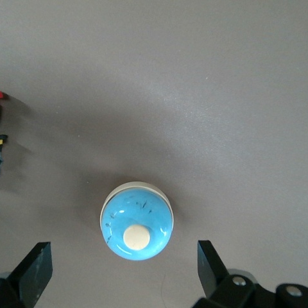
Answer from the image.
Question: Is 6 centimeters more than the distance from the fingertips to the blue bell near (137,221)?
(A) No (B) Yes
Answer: (B) Yes

